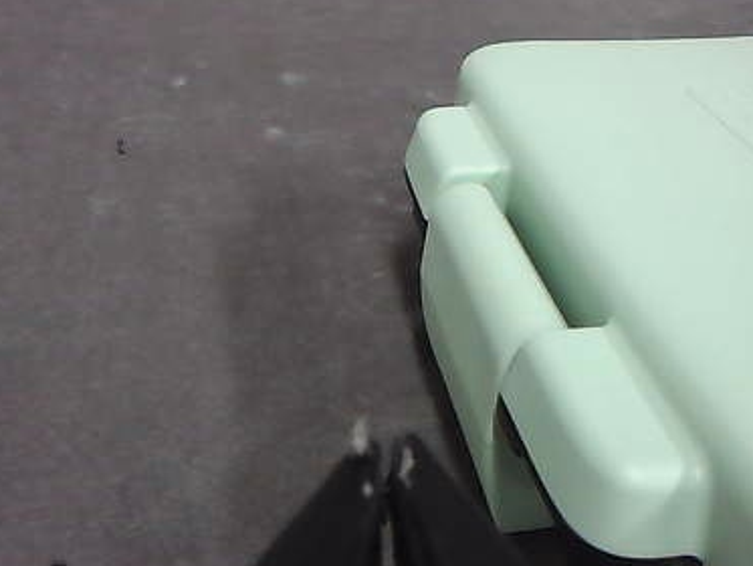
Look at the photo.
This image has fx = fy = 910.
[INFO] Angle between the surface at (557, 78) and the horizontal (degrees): 1 deg
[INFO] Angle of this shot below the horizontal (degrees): 36 deg
